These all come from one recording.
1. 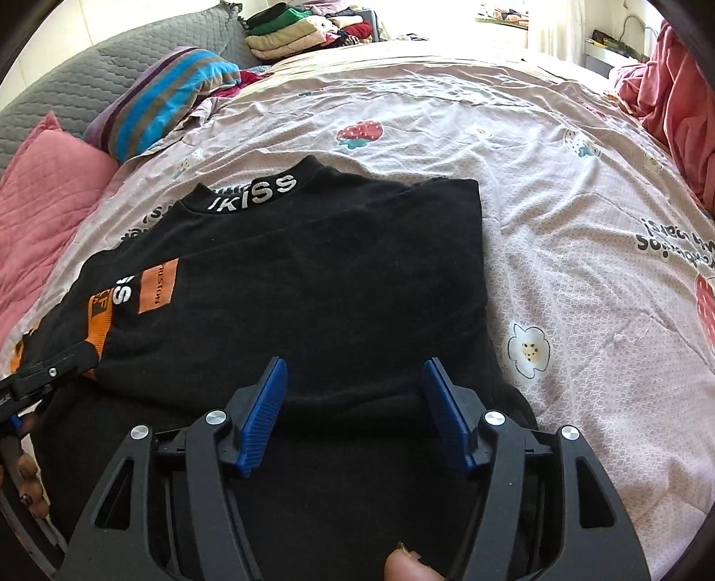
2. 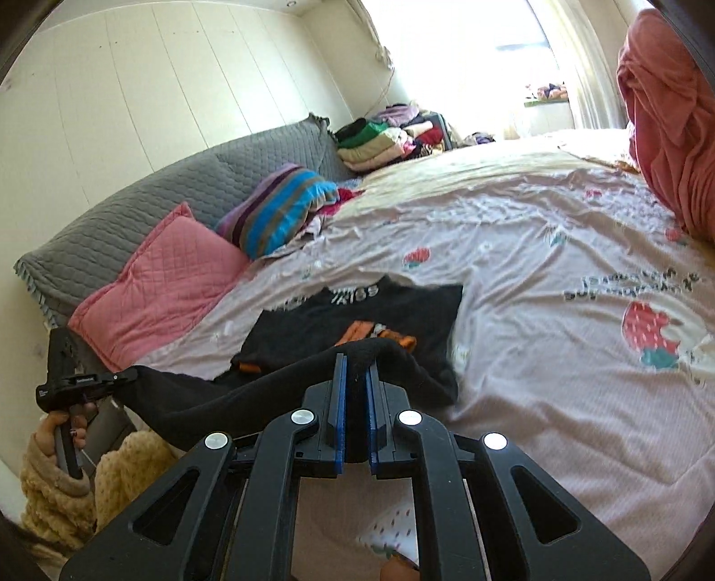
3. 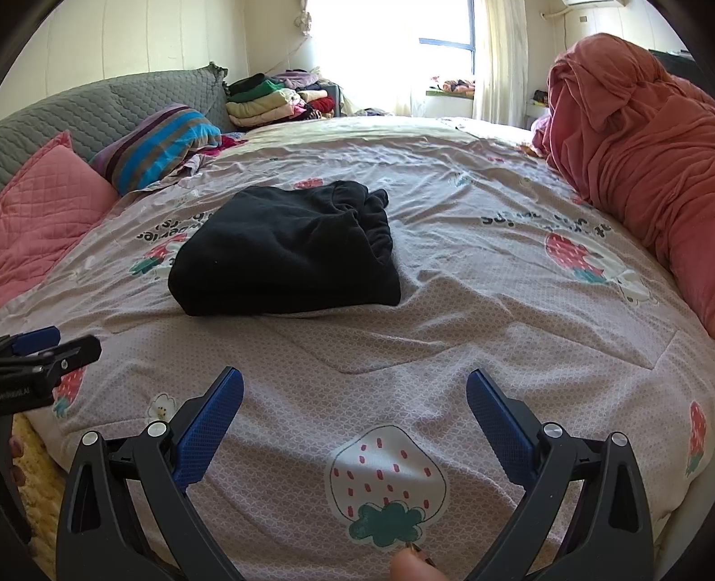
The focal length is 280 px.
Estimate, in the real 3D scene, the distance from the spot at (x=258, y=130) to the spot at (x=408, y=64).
185.3 centimetres
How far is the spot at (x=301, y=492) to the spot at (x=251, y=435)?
4.5 centimetres
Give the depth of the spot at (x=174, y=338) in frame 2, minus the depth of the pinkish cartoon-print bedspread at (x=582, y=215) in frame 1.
54.9 centimetres
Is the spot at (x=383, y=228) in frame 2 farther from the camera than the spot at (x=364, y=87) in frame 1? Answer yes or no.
yes
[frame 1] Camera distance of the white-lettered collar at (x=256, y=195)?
22.9 centimetres
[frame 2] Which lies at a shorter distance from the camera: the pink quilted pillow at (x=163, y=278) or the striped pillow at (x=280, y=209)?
the pink quilted pillow
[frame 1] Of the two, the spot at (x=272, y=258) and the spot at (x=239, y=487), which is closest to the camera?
the spot at (x=239, y=487)
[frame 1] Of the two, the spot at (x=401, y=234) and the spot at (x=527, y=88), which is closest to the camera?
the spot at (x=401, y=234)
